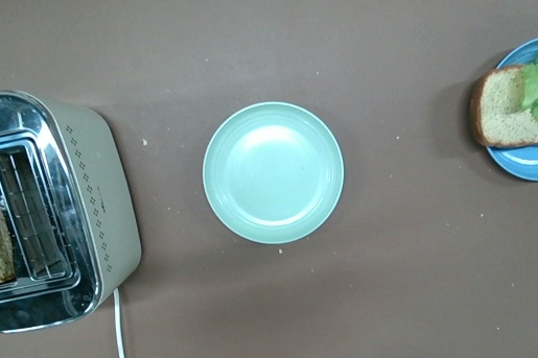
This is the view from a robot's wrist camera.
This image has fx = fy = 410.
need width of the plate at 273,167
Roughly is fine. Tell me briefly.
=> roughly 0.20 metres
Is it the toaster or the bread slice at 500,125 that's closer to the camera? Tell me briefly.
=> Closer: the toaster
Checking: how far is the plate at 273,167 from my camera right now? Roughly is fine. Answer in a sentence.
=> I'd say 0.59 metres.
